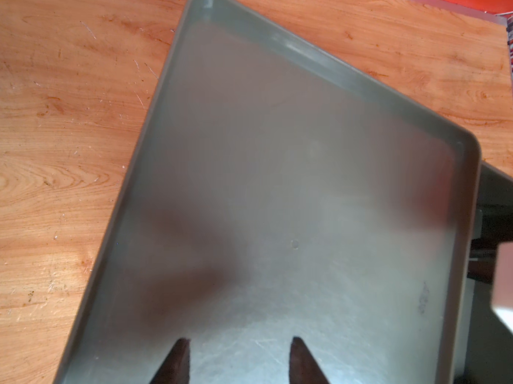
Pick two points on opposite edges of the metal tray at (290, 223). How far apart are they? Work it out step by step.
Real span ~ 19.6 cm
Edge pixels: (114, 210), (455, 329)
Apparent span = sqrt((455 - 114)**2 + (329 - 210)**2) = 361 px
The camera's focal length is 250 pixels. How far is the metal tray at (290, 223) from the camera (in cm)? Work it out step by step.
Distance from the camera = focal length * real span / apparent span = 250 * 19.6 / 361 = 13.6 cm
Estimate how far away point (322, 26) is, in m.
0.40
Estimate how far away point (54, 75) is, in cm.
29.1
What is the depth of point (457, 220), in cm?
15.4
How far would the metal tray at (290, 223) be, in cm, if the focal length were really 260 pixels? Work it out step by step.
Distance from the camera = focal length * real span / apparent span = 260 * 19.6 / 361 = 14.1 cm
